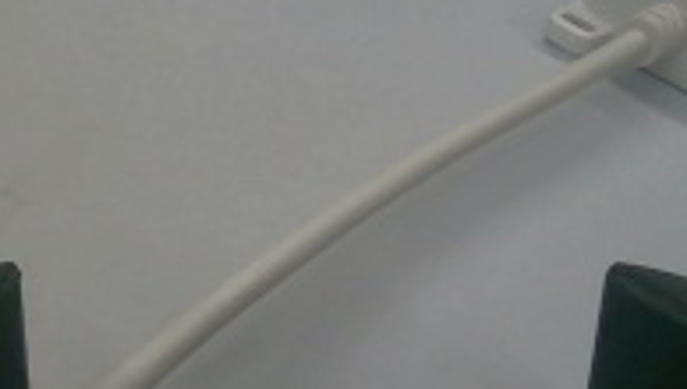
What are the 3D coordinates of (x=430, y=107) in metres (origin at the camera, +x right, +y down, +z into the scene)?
(0.022, -0.023, 0.218)

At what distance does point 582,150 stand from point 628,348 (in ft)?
0.40

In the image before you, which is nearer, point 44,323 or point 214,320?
point 214,320

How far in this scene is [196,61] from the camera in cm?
22.5

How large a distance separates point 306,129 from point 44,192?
0.07 m

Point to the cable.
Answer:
[324,231]

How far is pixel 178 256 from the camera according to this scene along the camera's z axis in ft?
0.56

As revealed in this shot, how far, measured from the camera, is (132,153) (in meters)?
0.20

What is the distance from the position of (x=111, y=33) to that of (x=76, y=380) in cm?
12.4

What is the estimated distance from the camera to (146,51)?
22.7 cm

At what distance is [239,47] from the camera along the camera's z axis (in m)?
0.23

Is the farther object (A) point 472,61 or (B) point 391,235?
(A) point 472,61

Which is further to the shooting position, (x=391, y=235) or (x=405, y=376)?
(x=391, y=235)

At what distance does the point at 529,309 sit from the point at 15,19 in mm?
175

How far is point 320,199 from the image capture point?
189 mm

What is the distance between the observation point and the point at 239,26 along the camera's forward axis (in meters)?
0.24

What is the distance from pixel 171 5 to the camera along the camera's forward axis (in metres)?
0.25

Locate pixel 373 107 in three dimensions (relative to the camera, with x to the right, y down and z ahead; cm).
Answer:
(0.7, -2.3, 21.6)
